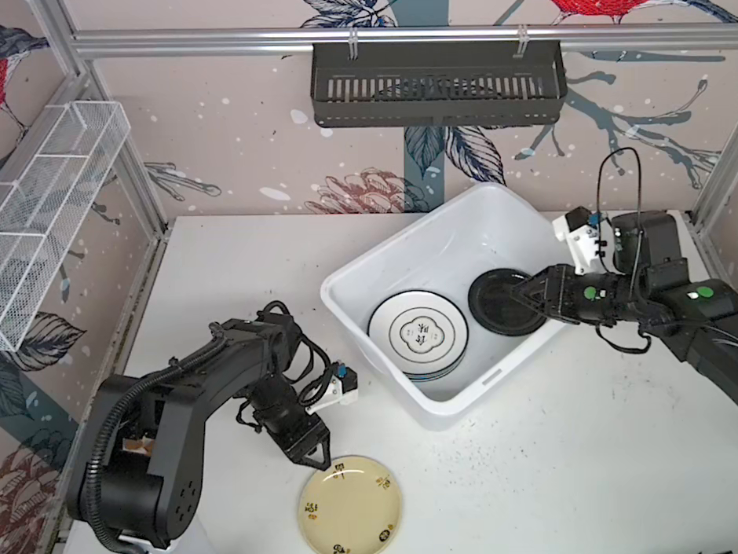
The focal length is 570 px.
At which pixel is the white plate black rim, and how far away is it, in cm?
(422, 332), 102.5 cm
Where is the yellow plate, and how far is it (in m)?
(349, 511), 0.852 m
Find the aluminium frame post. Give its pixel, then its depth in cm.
(86, 83), 98.1 cm
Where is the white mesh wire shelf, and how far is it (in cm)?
(20, 254), 76.8 cm
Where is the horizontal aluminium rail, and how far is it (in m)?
(449, 36), 0.964 m
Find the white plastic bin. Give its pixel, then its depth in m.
(481, 230), 1.127 m
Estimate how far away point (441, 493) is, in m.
0.866
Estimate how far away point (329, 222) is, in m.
1.260
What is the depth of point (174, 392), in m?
0.498
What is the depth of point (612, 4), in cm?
93.3
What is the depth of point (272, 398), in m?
0.764
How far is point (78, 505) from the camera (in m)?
0.480
